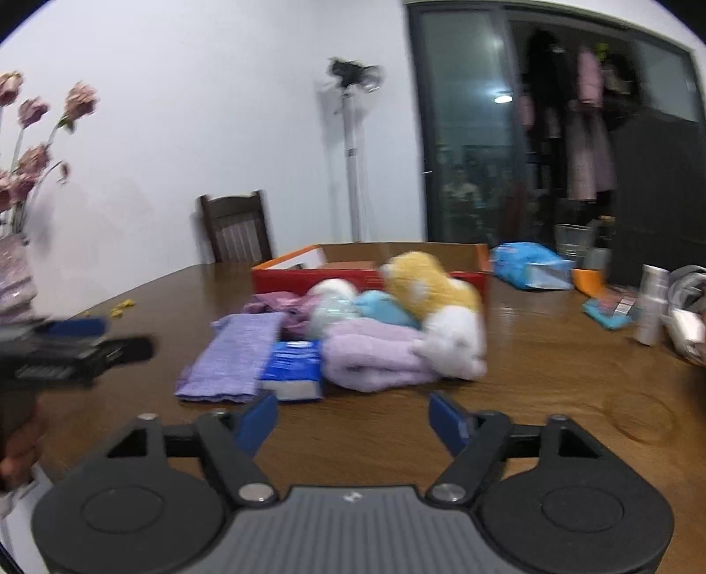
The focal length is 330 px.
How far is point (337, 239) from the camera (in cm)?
215.6
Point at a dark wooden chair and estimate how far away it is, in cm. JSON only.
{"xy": [236, 230], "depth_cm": 117.5}
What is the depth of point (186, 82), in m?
0.828
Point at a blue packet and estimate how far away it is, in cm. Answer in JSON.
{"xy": [291, 367], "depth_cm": 28.2}
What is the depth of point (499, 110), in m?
1.628
